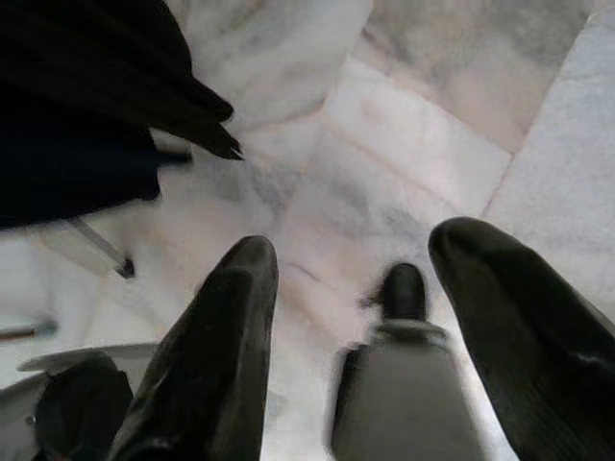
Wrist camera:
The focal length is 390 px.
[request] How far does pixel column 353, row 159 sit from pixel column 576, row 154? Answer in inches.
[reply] It comes to 13.0 inches.
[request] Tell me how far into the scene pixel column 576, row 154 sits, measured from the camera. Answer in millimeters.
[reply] Somewhere near 569 millimeters.
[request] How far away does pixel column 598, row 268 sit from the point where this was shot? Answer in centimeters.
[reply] It's about 55.7 centimeters away.
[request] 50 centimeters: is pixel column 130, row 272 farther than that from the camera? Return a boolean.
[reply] True
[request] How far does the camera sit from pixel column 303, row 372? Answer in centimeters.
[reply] Roughly 65.1 centimeters.
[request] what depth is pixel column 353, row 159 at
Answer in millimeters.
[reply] Its depth is about 643 millimeters.
